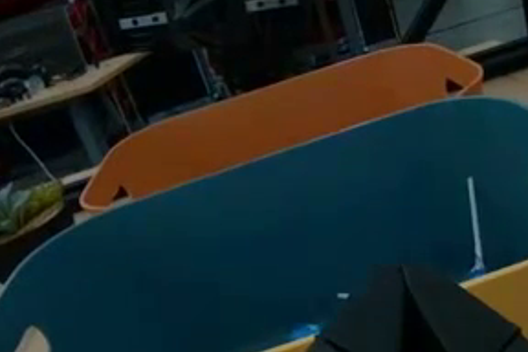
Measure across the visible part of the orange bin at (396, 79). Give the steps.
Physical size ≈ 29.0 cm
Opposite edges: (94, 176), (468, 59)
Apparent size = sqrt((468 - 94)^2 + (176 - 59)^2) = 392 px
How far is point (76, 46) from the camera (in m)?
2.876
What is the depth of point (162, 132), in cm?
50.4
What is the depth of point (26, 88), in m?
2.600
